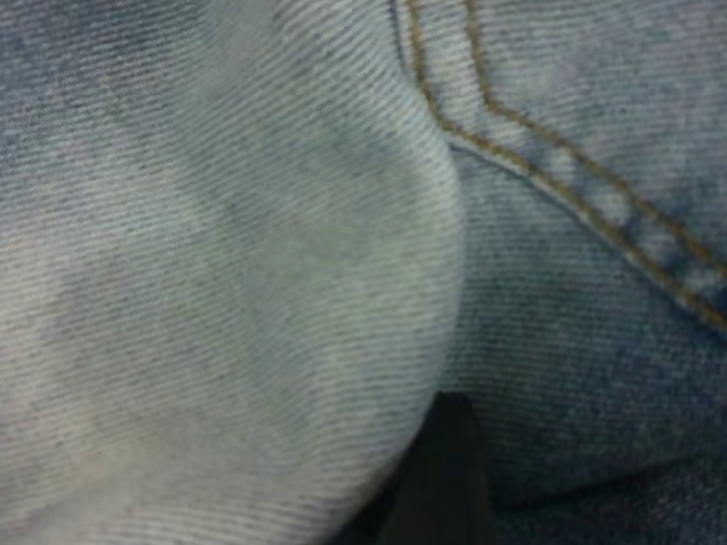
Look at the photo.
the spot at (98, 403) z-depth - 13.7 centimeters
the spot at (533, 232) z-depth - 12.1 centimeters
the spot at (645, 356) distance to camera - 11.8 centimeters
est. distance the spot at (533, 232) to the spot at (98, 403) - 7.2 centimeters
